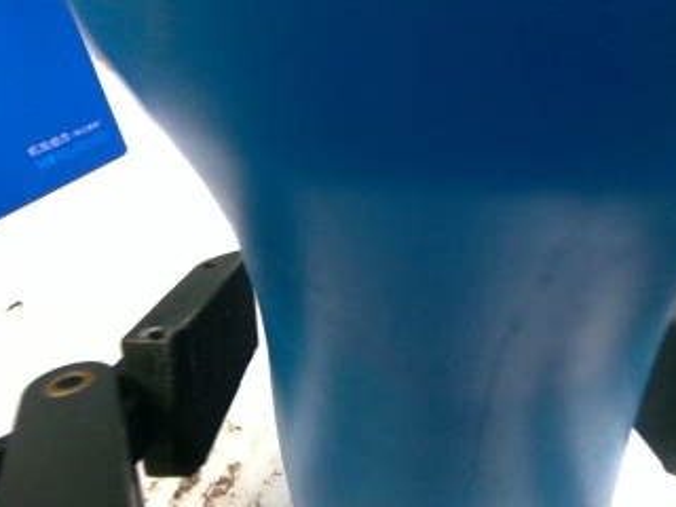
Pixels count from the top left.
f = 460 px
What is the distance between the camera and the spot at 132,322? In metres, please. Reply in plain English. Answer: The spot at 132,322 appears at a camera distance of 0.206 metres.
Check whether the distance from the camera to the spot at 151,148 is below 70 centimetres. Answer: yes
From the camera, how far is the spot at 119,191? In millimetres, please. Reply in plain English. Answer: The distance between the lens and the spot at 119,191 is 299 millimetres.
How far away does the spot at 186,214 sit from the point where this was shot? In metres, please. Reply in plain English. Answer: The spot at 186,214 appears at a camera distance of 0.271 metres.
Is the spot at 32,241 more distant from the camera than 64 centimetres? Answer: no
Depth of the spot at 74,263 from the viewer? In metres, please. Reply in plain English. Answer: The range from the camera to the spot at 74,263 is 0.245 metres.
